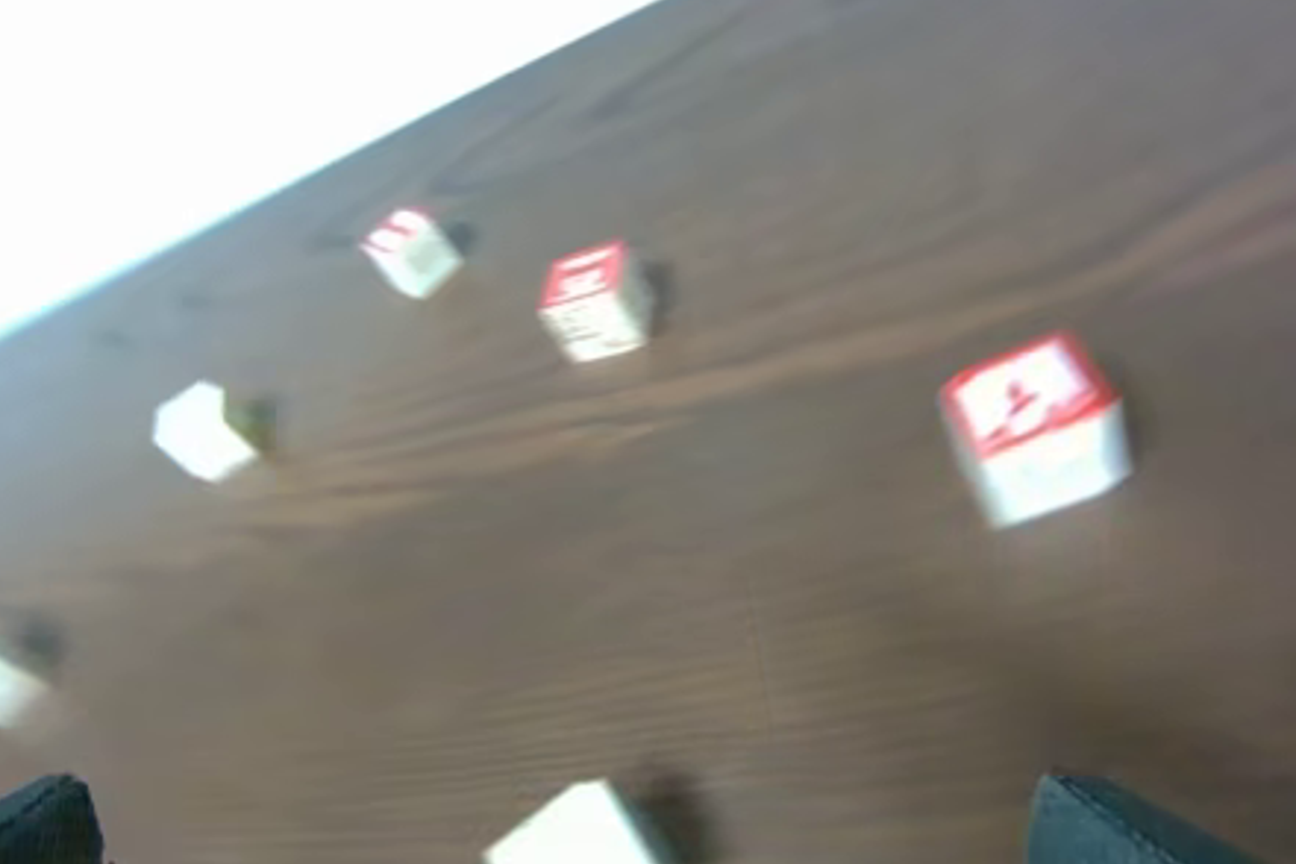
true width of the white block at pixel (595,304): 0.041 m.
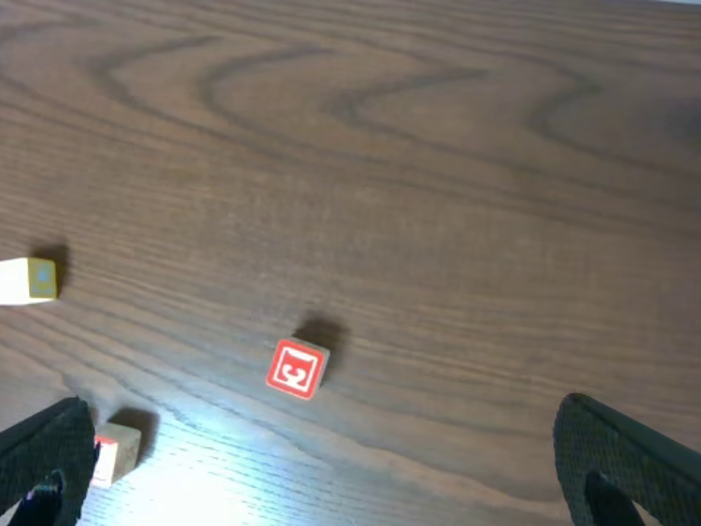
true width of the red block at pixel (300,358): 0.031 m.
